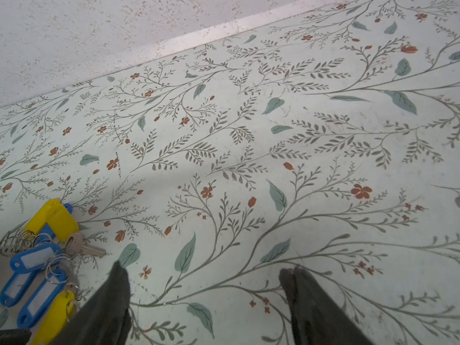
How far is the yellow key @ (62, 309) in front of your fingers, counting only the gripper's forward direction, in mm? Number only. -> 63
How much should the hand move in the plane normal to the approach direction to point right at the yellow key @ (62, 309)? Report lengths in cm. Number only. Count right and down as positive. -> -12.7, 12.1
